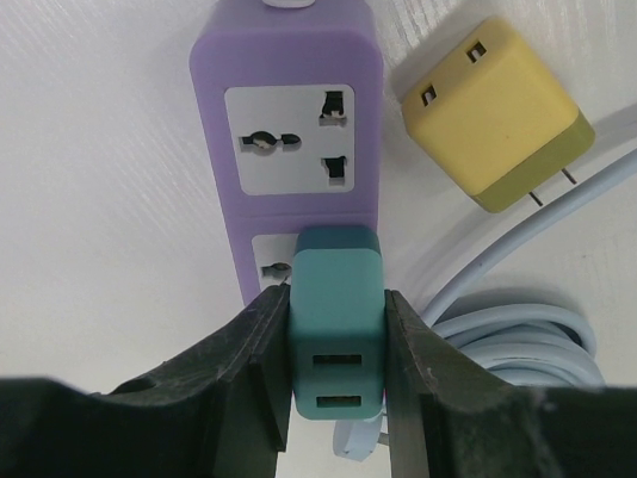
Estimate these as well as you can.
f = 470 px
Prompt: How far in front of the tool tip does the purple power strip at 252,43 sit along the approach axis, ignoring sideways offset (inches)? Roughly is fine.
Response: 1 in in the pointing direction.

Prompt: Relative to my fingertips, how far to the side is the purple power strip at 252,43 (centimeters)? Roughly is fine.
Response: That's 2 cm to the left.

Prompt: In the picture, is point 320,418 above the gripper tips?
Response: No.

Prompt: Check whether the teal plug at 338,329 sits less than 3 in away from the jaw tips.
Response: Yes.

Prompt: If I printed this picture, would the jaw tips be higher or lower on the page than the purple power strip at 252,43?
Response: The jaw tips are lower in the picture.

